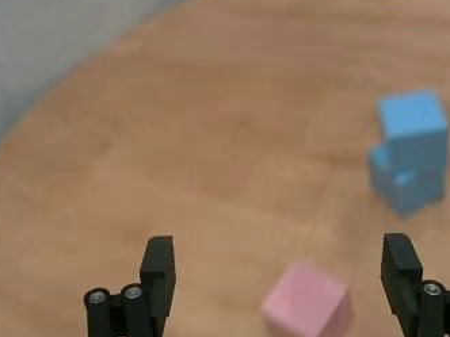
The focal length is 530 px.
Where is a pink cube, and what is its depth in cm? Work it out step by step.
Position in the image: (308, 301)
Edge pixels: (273, 287), (345, 329)
Apparent span = √((345 − 273)² + (329 − 287)²) = 83 px
True span ≈ 3.9 cm
Depth = focal length × true span ÷ apparent span = 530 × 3.9 ÷ 83 = 24.9 cm
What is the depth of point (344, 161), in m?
0.338
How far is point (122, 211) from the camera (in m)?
0.348
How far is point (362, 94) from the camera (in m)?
0.383
